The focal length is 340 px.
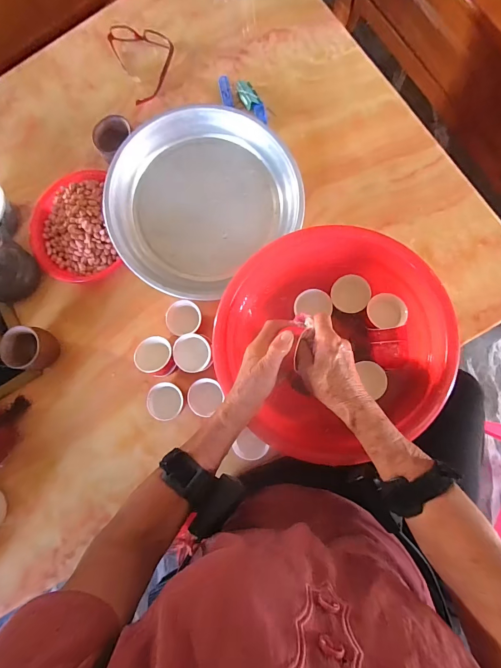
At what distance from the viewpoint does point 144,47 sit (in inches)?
25.22

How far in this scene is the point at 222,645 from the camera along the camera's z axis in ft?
0.628

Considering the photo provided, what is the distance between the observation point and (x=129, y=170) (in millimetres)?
546

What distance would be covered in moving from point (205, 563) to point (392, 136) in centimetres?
65.0

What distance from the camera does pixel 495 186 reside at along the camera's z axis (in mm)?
1083

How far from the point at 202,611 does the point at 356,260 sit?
43.1cm

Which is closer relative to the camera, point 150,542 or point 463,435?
point 150,542

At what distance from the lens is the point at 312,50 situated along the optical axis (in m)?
0.615

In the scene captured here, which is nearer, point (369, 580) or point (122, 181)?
point (369, 580)

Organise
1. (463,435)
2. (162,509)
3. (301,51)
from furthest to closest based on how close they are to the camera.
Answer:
1. (301,51)
2. (463,435)
3. (162,509)

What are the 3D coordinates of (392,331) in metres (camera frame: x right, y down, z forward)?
(0.196, -0.002, 0.465)

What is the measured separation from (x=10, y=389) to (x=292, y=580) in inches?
21.56

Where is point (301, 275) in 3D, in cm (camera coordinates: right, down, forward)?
(7.6, -8.6, 50.7)

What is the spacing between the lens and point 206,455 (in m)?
0.377

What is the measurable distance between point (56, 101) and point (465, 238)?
0.753 metres

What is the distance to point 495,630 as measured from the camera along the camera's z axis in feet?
0.811

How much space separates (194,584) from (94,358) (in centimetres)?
42.0

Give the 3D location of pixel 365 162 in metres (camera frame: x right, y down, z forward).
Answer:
(0.192, -0.286, 0.576)

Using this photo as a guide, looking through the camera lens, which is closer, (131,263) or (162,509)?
(162,509)

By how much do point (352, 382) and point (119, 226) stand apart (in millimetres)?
424

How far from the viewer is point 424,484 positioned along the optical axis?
332 mm

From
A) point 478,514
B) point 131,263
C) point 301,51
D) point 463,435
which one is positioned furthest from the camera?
point 301,51

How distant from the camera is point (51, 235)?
594 millimetres
